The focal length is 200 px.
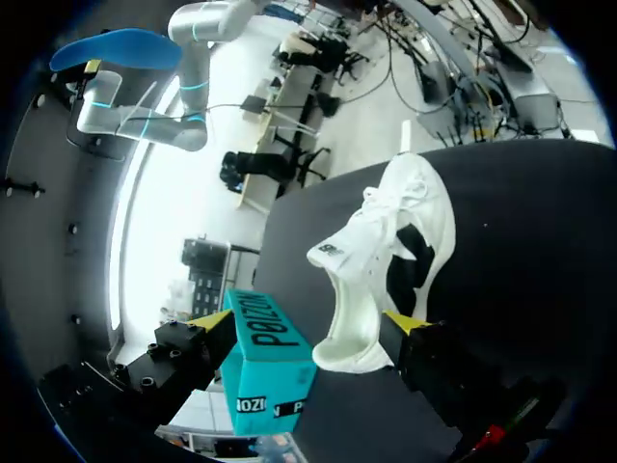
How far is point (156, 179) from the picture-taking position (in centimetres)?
242.7

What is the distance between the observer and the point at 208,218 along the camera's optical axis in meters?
2.85

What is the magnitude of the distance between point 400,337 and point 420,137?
1455 millimetres

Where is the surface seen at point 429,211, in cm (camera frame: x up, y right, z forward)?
(2.8, 13.2, 19.5)

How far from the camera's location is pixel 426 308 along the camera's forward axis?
0.687 feet

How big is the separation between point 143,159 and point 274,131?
2.32m

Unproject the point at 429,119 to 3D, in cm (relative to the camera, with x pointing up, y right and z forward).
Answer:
(55.9, 57.2, 72.6)

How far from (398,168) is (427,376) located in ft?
0.79

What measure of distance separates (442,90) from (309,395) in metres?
1.26

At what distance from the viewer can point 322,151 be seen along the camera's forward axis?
2.43 meters

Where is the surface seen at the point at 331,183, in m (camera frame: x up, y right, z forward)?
(0.135, 0.056, 0.507)

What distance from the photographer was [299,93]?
129.62 inches

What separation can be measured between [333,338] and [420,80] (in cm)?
108.7

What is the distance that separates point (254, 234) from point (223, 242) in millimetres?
516

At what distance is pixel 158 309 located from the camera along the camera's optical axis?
2.53m

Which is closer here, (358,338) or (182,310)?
(358,338)

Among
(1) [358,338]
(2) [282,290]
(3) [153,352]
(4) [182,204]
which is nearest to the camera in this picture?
(3) [153,352]

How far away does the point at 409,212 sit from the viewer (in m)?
0.19

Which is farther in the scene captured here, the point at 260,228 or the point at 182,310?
the point at 260,228

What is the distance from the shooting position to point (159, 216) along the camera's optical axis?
98.41 inches

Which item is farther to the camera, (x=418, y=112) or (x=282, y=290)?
(x=418, y=112)

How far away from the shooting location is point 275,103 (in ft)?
8.49

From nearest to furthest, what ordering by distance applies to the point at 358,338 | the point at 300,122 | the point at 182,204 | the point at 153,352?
the point at 153,352 < the point at 358,338 < the point at 182,204 < the point at 300,122
